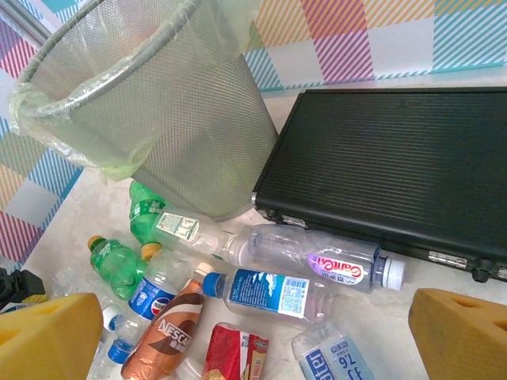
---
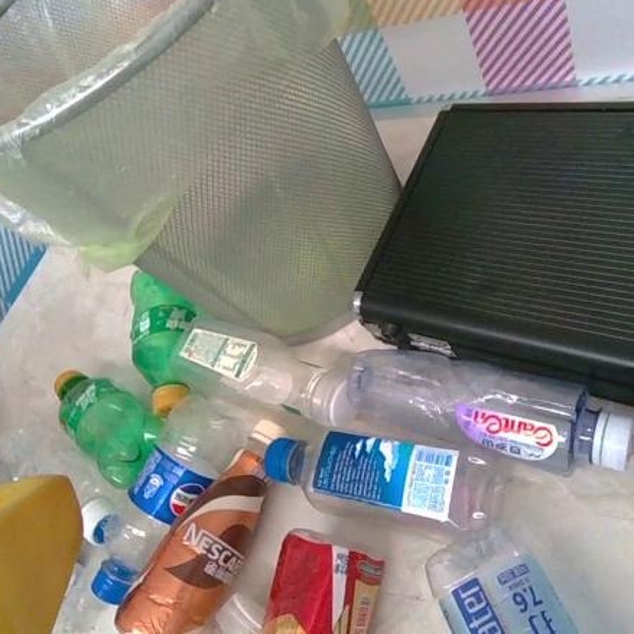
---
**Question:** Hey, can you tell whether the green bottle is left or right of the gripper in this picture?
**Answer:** left

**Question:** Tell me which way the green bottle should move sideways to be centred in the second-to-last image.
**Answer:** right

